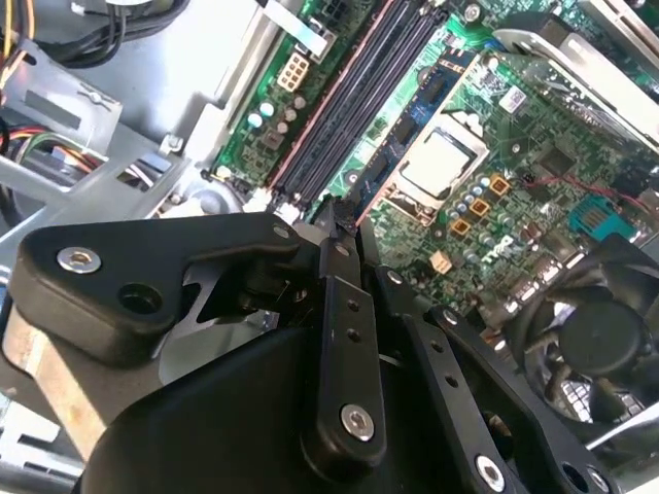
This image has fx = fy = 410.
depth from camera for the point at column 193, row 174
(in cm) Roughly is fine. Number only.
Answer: 27
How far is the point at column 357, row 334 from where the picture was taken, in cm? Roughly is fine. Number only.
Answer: 8
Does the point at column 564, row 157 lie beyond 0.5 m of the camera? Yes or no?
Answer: No.
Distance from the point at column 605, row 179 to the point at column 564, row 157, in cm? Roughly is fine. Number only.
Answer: 4
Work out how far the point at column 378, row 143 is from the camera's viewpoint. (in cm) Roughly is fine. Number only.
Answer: 26
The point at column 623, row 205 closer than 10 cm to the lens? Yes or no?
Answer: No.
